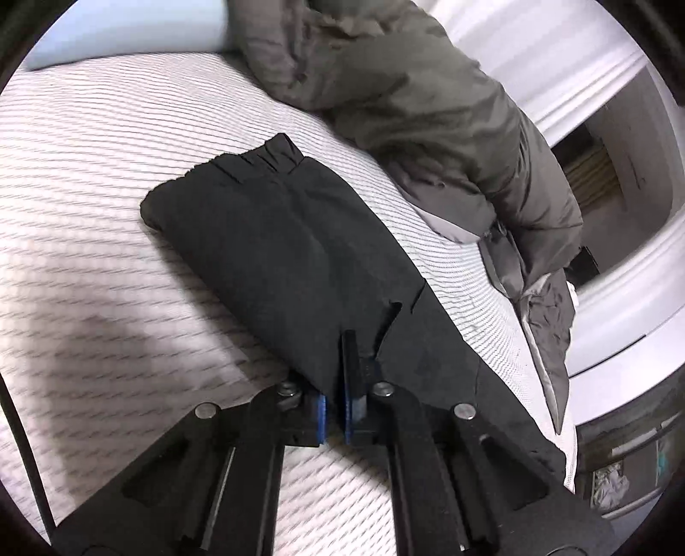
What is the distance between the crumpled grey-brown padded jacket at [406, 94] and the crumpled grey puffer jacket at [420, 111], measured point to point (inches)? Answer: 1.0 inches.
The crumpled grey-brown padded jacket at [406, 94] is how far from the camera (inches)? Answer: 9.6 inches.
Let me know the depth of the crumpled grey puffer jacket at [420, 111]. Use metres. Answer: 0.253 metres.
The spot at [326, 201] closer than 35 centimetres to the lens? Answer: Yes.
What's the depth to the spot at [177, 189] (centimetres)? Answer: 11.4 centimetres.
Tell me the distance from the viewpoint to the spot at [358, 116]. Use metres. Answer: 0.281 metres.
